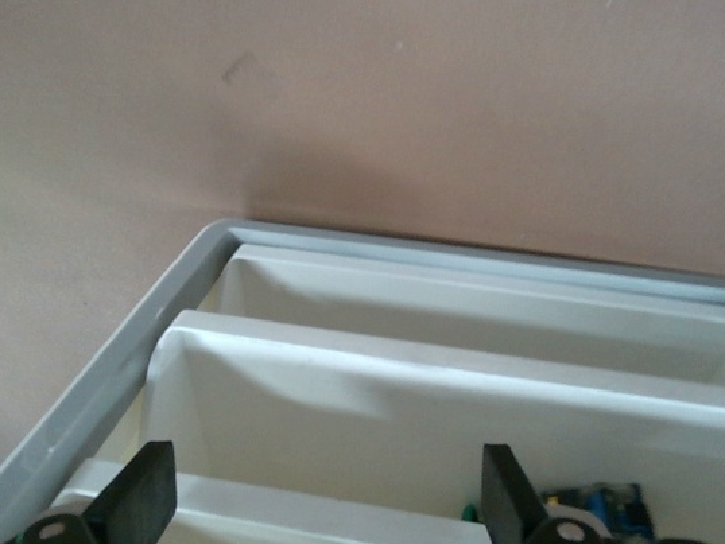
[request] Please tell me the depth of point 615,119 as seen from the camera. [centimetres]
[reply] It's 22.0 cm away.
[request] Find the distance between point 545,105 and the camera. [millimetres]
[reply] Somewhere near 223 mm.
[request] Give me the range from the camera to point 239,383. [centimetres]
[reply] Maybe 21.6 cm.
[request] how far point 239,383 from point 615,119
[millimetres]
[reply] Close to 193 mm.
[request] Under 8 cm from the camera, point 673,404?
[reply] nope
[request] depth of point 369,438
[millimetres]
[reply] Roughly 223 mm from the viewpoint.
